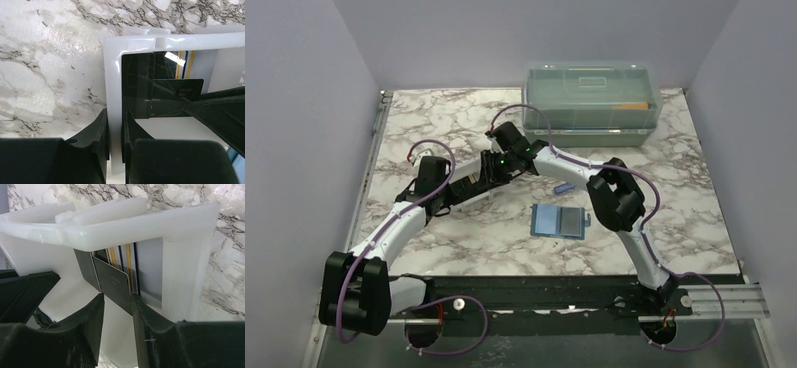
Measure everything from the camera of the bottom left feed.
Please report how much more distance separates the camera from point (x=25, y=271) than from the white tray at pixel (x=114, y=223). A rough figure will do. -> 10 cm
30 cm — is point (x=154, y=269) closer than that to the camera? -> Yes
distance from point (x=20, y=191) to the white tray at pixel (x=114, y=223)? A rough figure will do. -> 33 cm
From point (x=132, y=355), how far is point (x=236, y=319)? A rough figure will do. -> 9 cm
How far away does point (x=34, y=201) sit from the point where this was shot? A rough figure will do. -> 27 cm
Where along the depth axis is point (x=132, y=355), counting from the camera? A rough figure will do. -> 12 cm
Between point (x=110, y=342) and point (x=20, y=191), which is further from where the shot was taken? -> Point (x=20, y=191)
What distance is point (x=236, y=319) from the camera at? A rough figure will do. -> 13 cm
